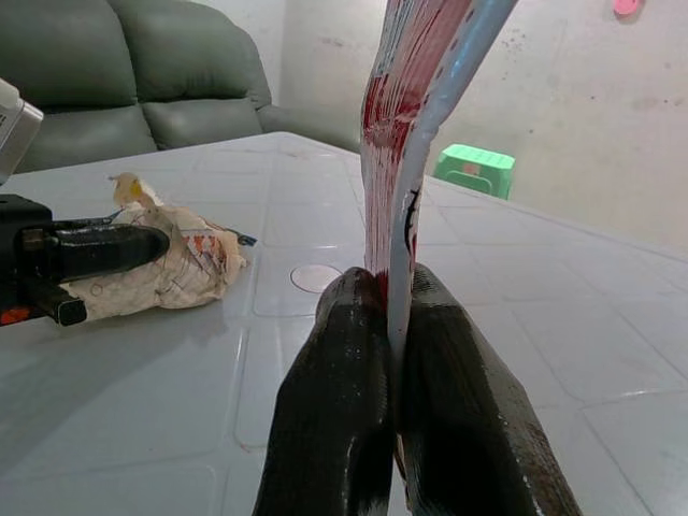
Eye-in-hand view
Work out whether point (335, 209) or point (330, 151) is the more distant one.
point (330, 151)

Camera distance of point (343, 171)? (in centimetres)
70.8

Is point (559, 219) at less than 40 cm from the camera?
No.

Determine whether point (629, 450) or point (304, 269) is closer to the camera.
point (629, 450)

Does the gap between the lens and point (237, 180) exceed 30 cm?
Yes.

